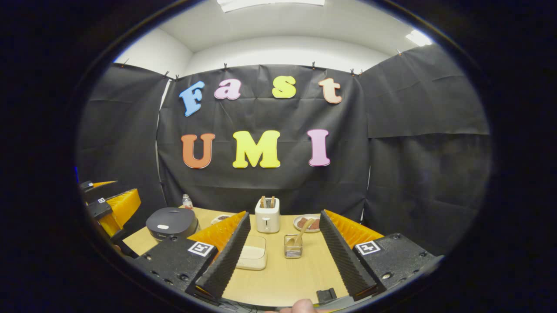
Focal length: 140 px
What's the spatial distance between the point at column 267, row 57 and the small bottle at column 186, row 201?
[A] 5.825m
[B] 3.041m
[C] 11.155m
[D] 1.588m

D

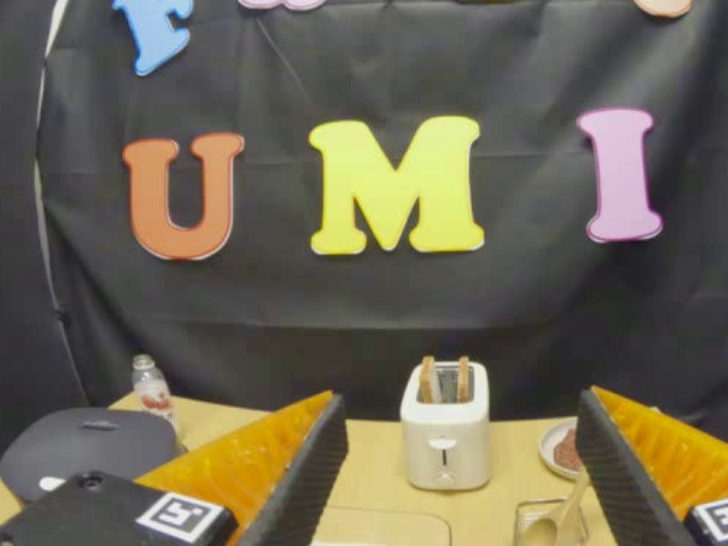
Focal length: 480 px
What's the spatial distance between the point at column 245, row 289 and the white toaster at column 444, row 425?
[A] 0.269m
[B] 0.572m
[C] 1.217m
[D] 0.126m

B

